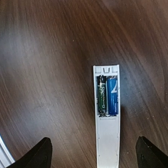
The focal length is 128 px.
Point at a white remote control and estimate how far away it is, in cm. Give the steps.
Location: (107, 138)
Endpoints: (95, 117), (120, 116)
Size in pixels = √((120 − 95)² + (117 − 116)²) = 25 px
Real size ≈ 2.9 cm
Depth = focal length × real size ÷ size in pixels = 128 × 2.9 ÷ 25 = 14.8 cm
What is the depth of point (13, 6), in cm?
16.6
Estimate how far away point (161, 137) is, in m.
0.16
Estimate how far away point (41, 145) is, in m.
0.07
